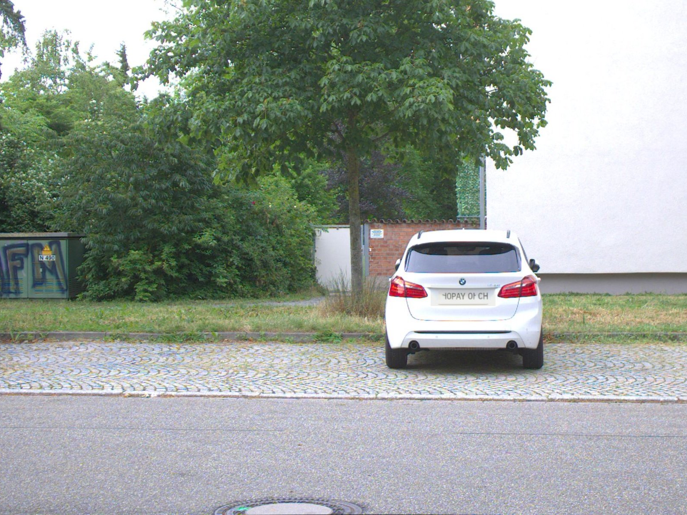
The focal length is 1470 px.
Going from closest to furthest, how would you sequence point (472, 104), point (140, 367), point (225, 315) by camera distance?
1. point (140, 367)
2. point (472, 104)
3. point (225, 315)

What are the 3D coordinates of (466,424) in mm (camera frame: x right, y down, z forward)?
(937, 1271, 11250)

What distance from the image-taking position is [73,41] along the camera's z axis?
61400 mm

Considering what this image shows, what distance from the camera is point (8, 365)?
56.6 ft

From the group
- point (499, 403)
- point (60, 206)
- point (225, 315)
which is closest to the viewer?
point (499, 403)

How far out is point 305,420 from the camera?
37.8ft

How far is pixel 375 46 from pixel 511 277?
617 centimetres

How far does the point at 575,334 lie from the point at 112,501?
12.6 meters

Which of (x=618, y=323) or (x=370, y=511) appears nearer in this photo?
(x=370, y=511)

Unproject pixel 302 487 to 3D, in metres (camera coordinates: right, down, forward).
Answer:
(-0.23, 1.27, 8.19)

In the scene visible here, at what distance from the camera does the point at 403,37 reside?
21.5 m

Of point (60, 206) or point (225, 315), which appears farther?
point (60, 206)

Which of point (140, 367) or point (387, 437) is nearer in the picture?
point (387, 437)

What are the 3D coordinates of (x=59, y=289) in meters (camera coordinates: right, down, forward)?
(-5.84, 0.66, 30.38)

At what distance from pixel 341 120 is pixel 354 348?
451 cm

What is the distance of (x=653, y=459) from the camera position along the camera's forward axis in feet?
30.8

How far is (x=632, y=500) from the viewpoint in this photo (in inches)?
311

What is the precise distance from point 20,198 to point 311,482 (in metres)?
24.8

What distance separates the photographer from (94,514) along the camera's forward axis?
7.54 meters

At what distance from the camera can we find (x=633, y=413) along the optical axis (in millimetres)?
12479

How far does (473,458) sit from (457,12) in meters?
11.8

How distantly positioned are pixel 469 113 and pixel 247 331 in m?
4.38

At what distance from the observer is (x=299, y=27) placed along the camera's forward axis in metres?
21.6
